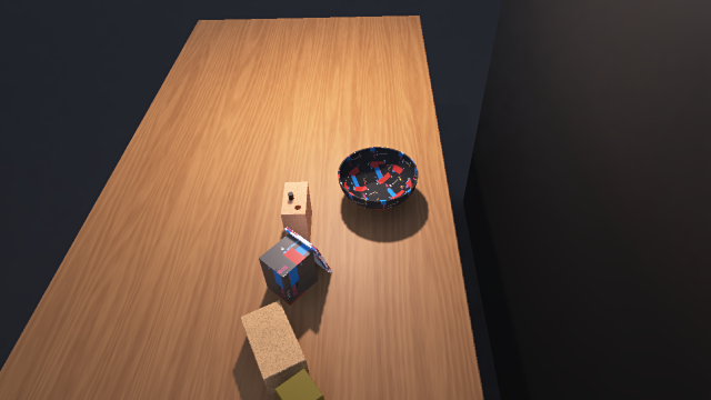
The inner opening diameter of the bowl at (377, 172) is 13.8 cm.
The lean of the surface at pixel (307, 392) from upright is 90 degrees.
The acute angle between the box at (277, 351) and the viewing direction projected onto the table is 25 degrees.
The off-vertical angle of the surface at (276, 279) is 1 degree.
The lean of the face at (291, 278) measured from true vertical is 1 degree.
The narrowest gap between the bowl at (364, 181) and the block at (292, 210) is 5.5 cm.
